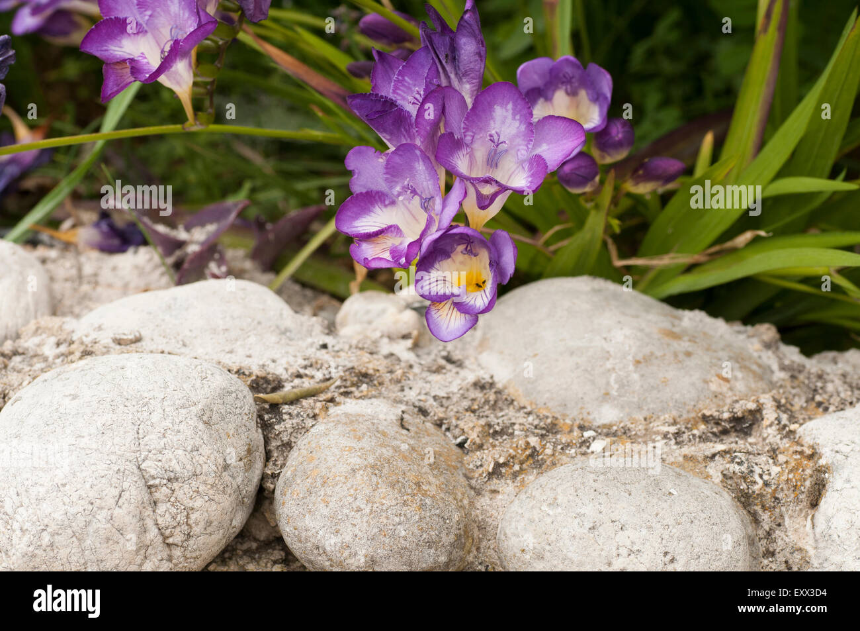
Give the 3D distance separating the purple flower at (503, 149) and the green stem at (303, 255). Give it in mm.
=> Roughly 174 millimeters.
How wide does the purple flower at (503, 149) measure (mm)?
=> I'd estimate 43 millimeters.
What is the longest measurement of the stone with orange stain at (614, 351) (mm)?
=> Roughly 130 millimeters.
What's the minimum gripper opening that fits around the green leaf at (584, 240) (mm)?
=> Best guess: 13 millimeters.
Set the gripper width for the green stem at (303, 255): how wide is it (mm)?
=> My estimate is 6 millimeters.
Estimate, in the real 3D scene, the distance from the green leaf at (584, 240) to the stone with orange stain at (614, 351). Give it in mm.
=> Around 56 millimeters.
